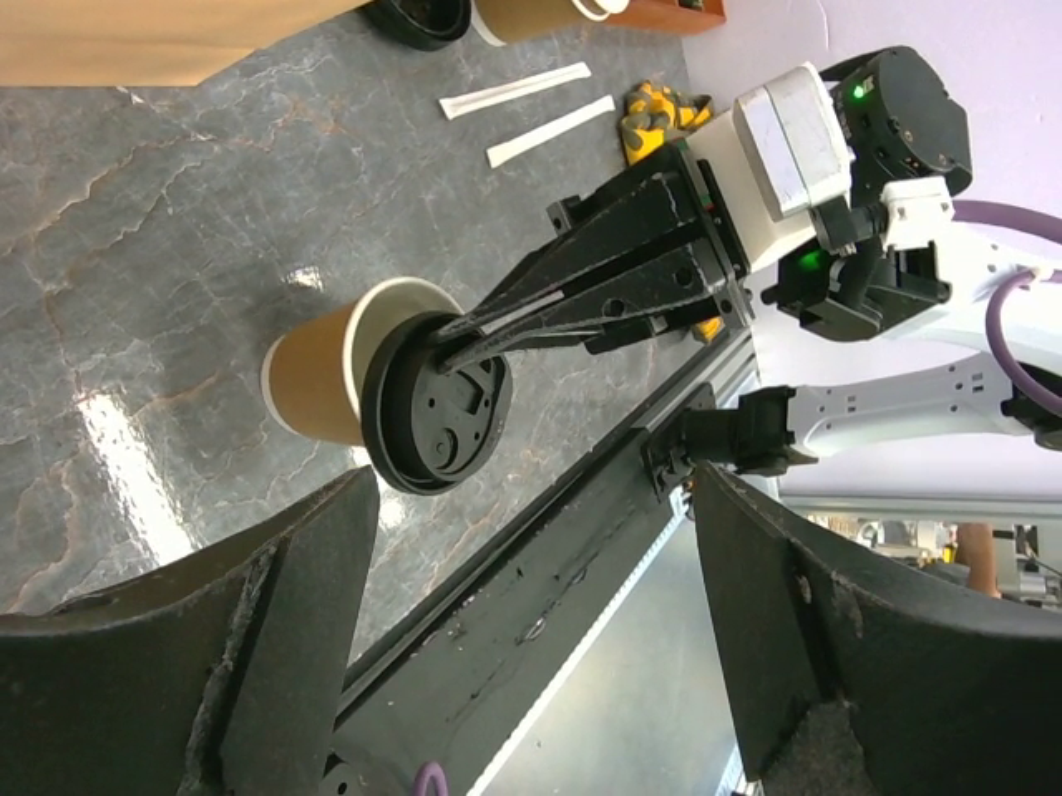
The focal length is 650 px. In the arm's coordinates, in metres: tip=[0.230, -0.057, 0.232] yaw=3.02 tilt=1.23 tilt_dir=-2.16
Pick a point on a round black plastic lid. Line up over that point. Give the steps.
Round black plastic lid: pixel (433, 427)
Where the gripper would land: (137, 482)
Error right in the picture ≈ 0.085 m
Error up in the picture ≈ 0.024 m
Picture right, in the arm's axes = (cos(yaw), sin(yaw)) = (cos(3.02), sin(3.02)) = (-0.993, 0.121)
Picture up, in the arm's axes = (-sin(yaw), cos(yaw)) = (-0.121, -0.993)
Move = error right × picture right + error up × picture up = 0.085 × (-0.993, 0.121) + 0.024 × (-0.121, -0.993) = (-0.087, -0.014) m
Goal = tip + move = (0.230, -0.057) + (-0.087, -0.014) = (0.143, -0.071) m
Distance to move = √((-0.087)² + (-0.014)²) = 0.088 m
Lined up before moving (within 0.02 m)? 0.088 ≥ 0.02, so no
